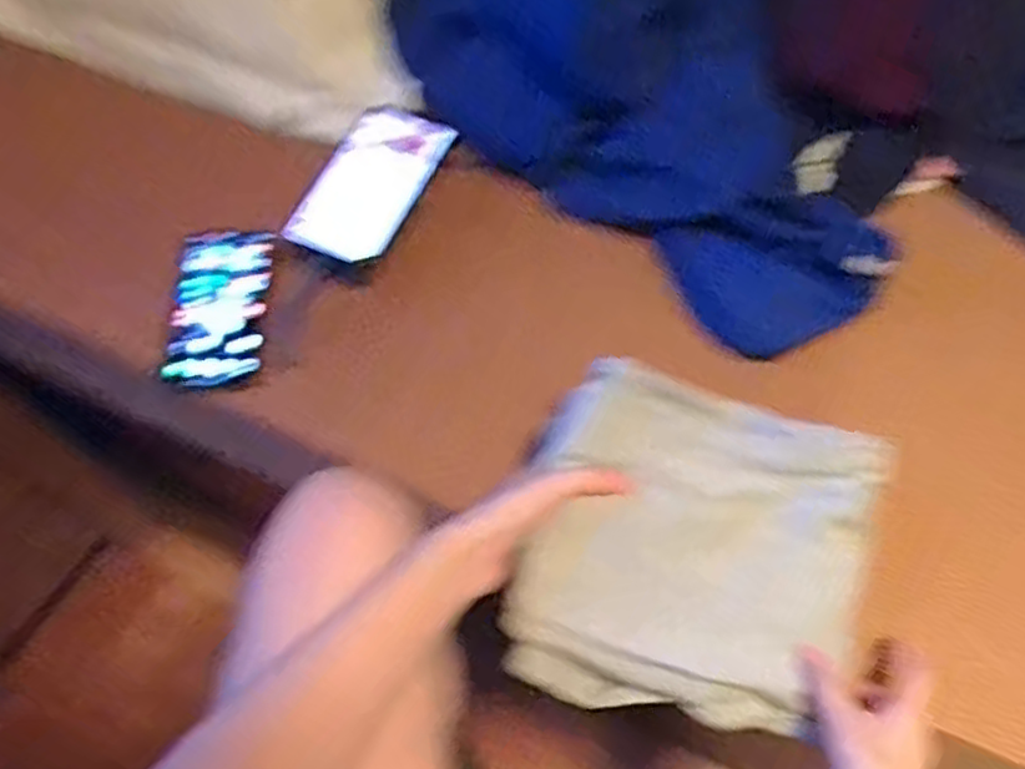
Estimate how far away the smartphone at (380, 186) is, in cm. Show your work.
Edge pixels: (413, 113), (324, 256)
True size across the view ≈ 14.6 cm
Size in pixels = √((413 - 324)² + (256 - 113)²) = 168 px
Focal length ≈ 830 px
Depth = focal length · true size / size in pixels = 830 · 14.6 / 168 = 72.1 cm
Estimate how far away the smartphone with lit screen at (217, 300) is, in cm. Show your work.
Edge pixels: (228, 230), (207, 390)
True size across the view ≈ 13.7 cm
Size in pixels = √((228 - 207)² + (390 - 230)²) = 161 px
Depth = focal length · true size / size in pixels = 830 · 13.7 / 161 = 70.6 cm
